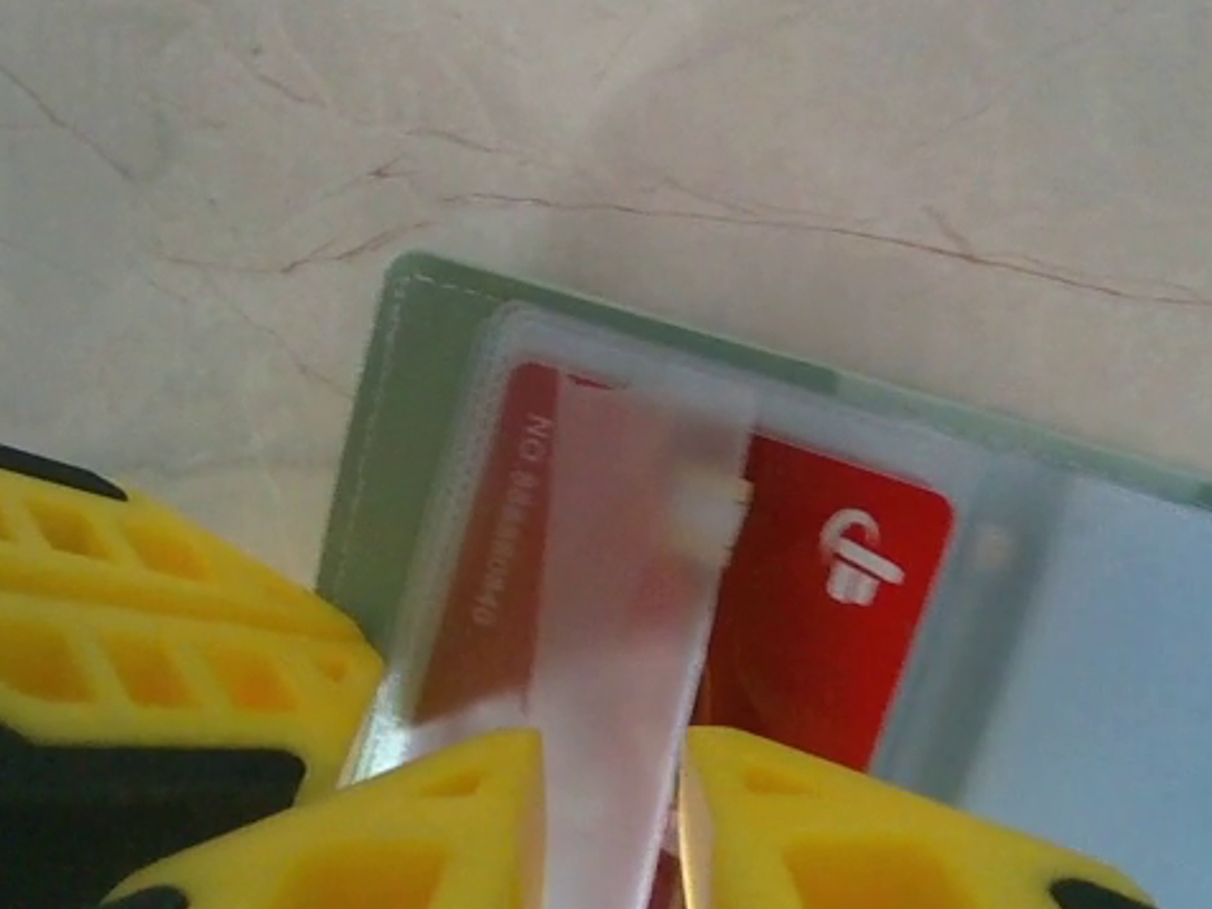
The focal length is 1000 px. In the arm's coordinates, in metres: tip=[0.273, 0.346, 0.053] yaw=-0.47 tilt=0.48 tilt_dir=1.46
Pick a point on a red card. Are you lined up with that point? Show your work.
Red card: pixel (836, 604)
Where the gripper would land: (648, 693)
Gap right in the image ≈ 0.021 m
Gap up in the image ≈ 0.011 m
Image right, in the arm's axes = (cos(yaw), sin(yaw)) = (cos(-0.47), sin(-0.47)) = (0.892, -0.453)
Image up, in the arm's axes = (-sin(yaw), cos(yaw)) = (0.453, 0.892)
Move = gap right · image right + gap up · image up = 0.021 · (0.892, -0.453) + 0.011 · (0.453, 0.892) = (0.024, 0.000) m
New position = tip + move = (0.273, 0.346) + (0.024, 0.000) = (0.297, 0.346) m
Distance to move = √(0.024² + 0.000²) = 0.024 m
Lined up (within 0.02 m)? 0.024 ≥ 0.02, so no
